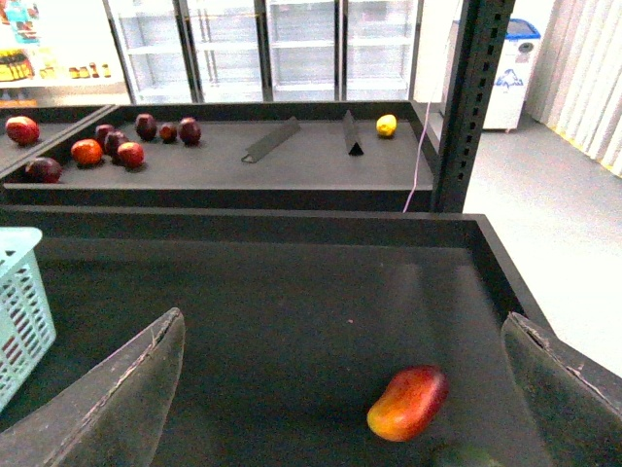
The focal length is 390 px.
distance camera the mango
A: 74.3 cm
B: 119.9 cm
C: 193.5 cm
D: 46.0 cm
D: 46.0 cm
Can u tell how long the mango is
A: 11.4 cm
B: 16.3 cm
A: 11.4 cm
